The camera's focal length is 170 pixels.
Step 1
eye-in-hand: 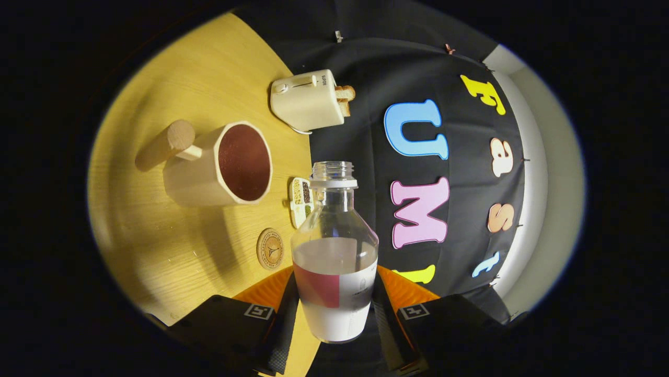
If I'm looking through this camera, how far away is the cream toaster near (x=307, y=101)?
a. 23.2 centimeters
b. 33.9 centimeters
b.
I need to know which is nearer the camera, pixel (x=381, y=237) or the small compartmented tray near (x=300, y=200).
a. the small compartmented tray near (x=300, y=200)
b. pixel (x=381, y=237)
a.
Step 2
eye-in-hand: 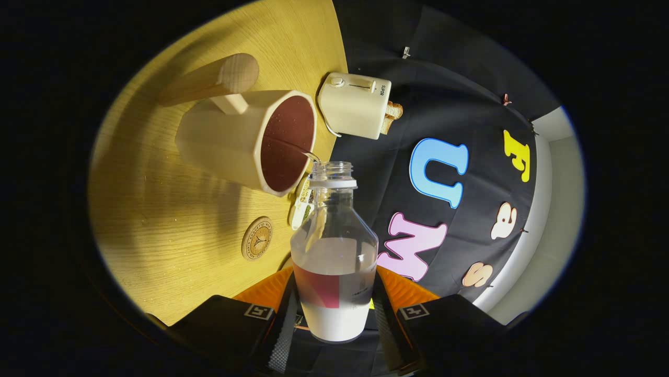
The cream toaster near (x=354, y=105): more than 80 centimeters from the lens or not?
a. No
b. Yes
a.
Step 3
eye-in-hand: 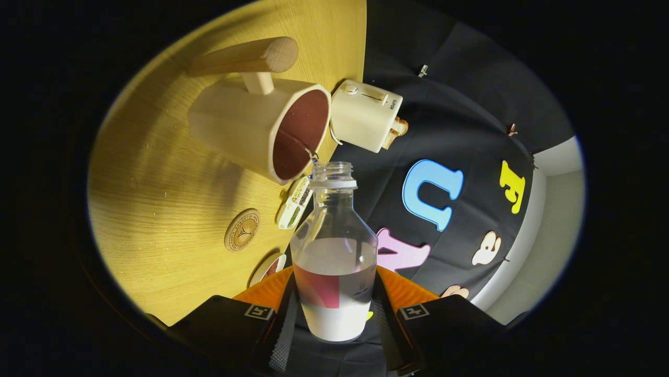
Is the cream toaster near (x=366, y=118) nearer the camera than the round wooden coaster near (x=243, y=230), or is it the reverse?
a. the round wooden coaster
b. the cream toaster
a.
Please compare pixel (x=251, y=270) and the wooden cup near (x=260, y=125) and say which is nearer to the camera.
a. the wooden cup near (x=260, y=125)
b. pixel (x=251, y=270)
a.
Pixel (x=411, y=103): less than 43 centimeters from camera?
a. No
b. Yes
a.
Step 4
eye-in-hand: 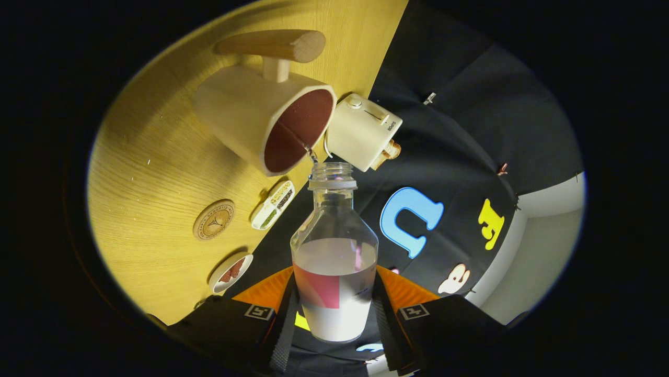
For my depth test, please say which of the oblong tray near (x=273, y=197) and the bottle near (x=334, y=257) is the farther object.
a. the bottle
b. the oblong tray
b.
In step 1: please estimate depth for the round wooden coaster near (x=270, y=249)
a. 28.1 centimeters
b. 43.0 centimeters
a.
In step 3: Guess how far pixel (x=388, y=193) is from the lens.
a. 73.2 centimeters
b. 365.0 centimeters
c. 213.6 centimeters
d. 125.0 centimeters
a.
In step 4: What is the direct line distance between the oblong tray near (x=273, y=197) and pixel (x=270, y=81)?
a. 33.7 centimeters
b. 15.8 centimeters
a.
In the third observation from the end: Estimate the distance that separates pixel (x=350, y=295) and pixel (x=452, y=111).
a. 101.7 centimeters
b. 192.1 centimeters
a.
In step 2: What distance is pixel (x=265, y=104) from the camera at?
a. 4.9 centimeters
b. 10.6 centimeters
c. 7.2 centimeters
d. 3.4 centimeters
c.
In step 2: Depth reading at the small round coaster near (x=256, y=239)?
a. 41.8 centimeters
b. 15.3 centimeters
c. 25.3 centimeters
c.
